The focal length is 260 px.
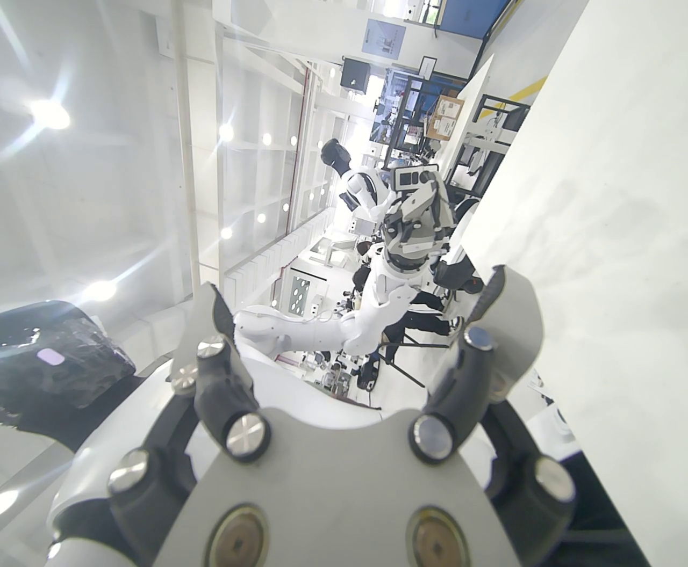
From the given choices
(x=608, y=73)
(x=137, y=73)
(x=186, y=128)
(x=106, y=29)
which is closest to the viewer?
(x=608, y=73)

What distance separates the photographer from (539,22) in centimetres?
220.9

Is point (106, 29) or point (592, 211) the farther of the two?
point (106, 29)

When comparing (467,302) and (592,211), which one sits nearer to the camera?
(592,211)

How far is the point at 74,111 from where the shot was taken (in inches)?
114.27

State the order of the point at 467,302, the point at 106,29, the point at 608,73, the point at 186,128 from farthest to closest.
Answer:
the point at 186,128
the point at 106,29
the point at 467,302
the point at 608,73

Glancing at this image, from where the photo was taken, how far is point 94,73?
2.957 meters

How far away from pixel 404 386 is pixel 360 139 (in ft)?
16.940

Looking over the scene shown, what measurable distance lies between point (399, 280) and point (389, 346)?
211.0 cm

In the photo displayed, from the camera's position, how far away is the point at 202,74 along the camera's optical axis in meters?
3.785

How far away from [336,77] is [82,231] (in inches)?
222.85

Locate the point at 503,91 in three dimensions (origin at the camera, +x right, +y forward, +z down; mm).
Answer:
(1635, 2560, -1884)

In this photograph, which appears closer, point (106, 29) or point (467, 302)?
point (467, 302)

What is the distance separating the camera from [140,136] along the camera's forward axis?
3586 mm

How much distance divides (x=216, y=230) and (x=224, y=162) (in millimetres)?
1294

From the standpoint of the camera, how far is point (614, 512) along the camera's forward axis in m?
0.471

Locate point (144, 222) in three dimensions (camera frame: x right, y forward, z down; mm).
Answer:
(-3499, 4079, -807)

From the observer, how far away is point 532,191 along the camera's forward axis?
40.0 cm

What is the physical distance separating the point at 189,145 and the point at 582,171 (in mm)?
5381

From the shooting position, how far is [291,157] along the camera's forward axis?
585.3 cm

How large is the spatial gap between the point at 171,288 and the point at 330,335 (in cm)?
566.2

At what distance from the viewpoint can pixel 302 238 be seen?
6.055 metres

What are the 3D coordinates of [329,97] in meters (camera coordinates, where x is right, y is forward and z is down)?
(-0.436, 5.463, -3.911)
